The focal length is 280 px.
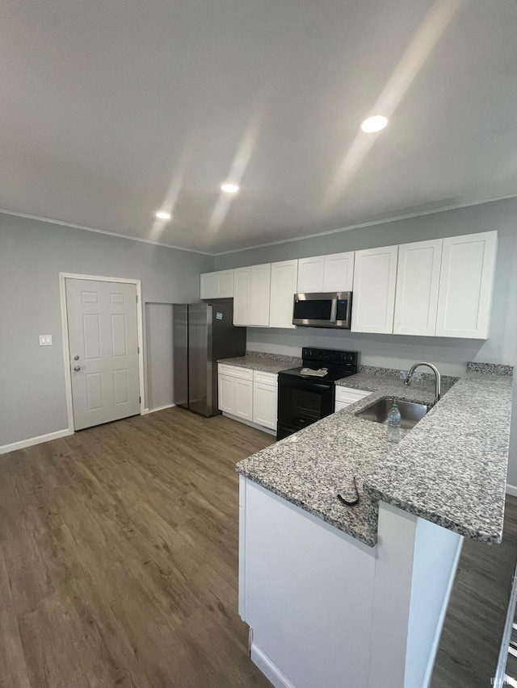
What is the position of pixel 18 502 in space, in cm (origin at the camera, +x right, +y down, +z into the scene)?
(-202, 134, 239)

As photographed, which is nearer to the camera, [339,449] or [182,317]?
[339,449]

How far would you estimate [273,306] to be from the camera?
3.82 metres

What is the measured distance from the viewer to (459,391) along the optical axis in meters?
1.99

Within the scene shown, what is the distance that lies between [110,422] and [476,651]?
4167mm

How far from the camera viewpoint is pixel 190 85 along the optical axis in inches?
51.1

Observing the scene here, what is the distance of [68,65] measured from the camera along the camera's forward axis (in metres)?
1.21

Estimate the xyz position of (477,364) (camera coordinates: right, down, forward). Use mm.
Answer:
(2065, 190, 2668)

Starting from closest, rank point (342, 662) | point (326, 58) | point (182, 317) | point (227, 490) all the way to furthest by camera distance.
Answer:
point (342, 662), point (326, 58), point (227, 490), point (182, 317)

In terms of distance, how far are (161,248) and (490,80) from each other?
4020mm

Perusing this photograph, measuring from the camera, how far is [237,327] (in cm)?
454

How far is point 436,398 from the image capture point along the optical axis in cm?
211

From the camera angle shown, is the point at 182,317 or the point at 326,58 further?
the point at 182,317

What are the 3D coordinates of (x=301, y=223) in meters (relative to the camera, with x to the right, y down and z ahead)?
(0.51, -1.43, 3.35)

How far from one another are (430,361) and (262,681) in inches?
109

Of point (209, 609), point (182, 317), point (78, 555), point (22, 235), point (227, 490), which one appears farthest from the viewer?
point (182, 317)

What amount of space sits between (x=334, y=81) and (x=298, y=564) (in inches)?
79.1

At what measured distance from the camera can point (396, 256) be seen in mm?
2768

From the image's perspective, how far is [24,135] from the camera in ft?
5.50

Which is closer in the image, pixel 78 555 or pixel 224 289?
pixel 78 555

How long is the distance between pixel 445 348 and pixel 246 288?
2569 millimetres

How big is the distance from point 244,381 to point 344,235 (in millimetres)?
2296

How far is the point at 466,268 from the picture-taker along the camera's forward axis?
2.40 metres
